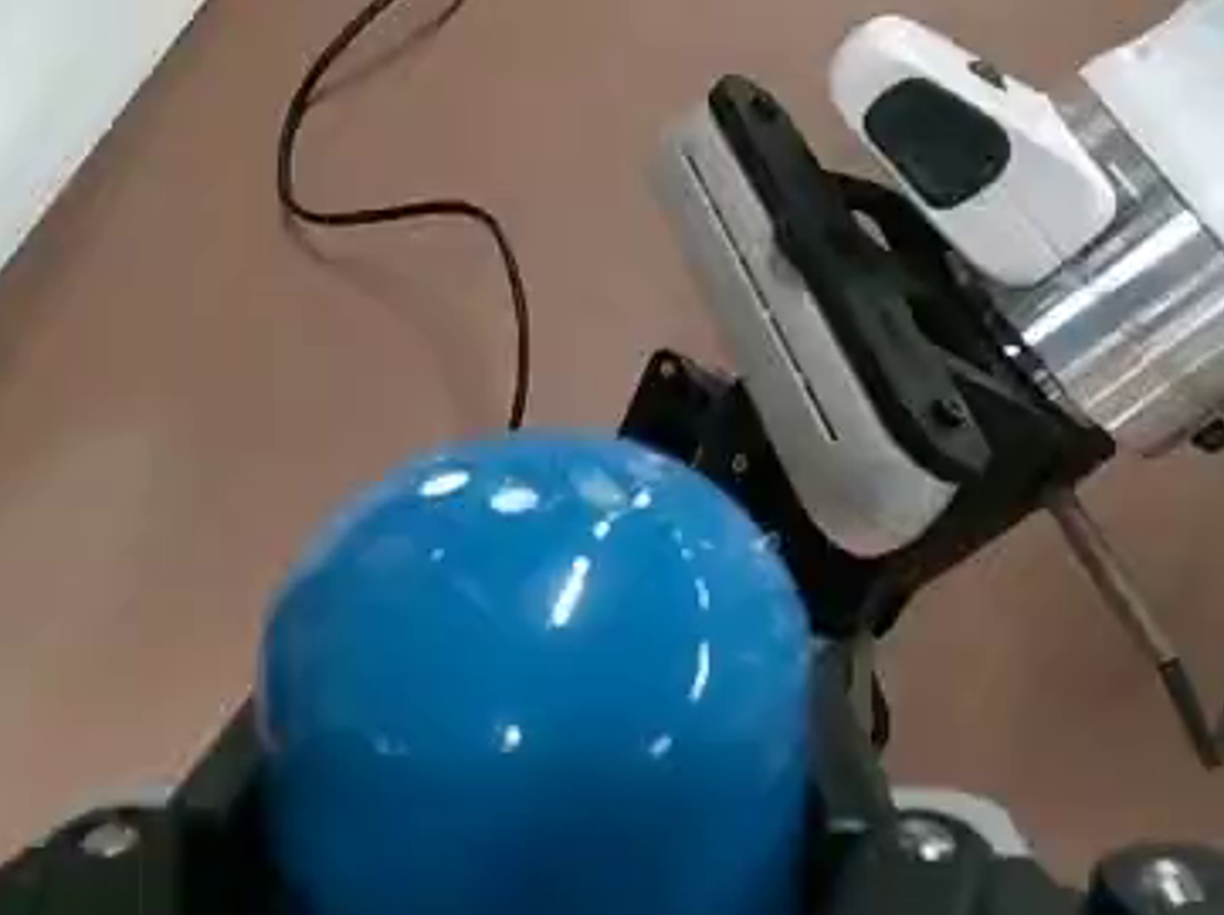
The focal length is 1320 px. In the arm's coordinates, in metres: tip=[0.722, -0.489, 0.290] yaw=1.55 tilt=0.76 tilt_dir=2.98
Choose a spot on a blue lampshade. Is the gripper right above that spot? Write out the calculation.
Blue lampshade: at (534, 720)
Spot straight below the gripper: (564, 709)
Gap right in the picture ≈ -0.006 m
Gap up in the picture ≈ -0.016 m
Picture right, in the arm's axes = (cos(yaw), sin(yaw)) = (cos(1.55), sin(1.55)) = (0.021, 1.000)
Picture up, in the arm's axes = (-sin(yaw), cos(yaw)) = (-1.000, 0.021)
Move = gap right × picture right + gap up × picture up = -0.006 × (0.021, 1.000) + (-0.016) × (-1.000, 0.021) = (0.016, -0.006) m
New position = tip + move = (0.722, -0.489) + (0.016, -0.006) = (0.738, -0.495) m
Length of the move = √(0.016² + (-0.006)²) = 0.017 m
Lined up (within 0.02 m)? 0.017 < 0.02, so yes
